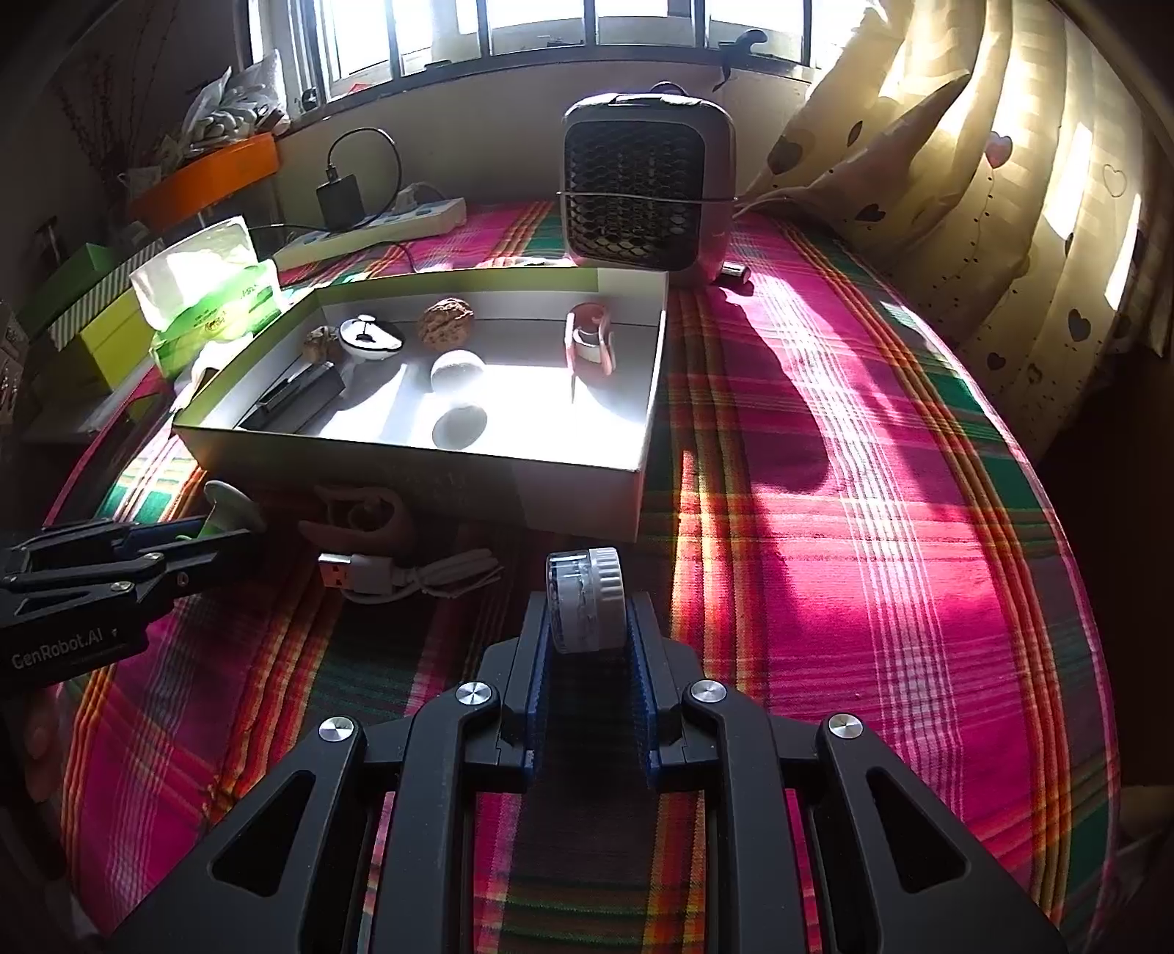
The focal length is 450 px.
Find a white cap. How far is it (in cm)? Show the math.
Pixel: (585, 600)
Edge pixels: (581, 553), (592, 651)
Size in pixels = √((592 − 581)² + (651 − 553)²) = 99 px
Real size ≈ 2.5 cm
Depth = focal length × real size / size in pixels = 450 × 2.5 / 99 = 11.4 cm
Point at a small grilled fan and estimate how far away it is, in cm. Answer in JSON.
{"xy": [646, 195], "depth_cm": 22.7}
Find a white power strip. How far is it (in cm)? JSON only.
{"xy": [382, 224], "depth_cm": 39.7}
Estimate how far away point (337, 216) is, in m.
0.402
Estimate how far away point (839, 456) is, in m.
0.171
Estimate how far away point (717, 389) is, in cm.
20.4
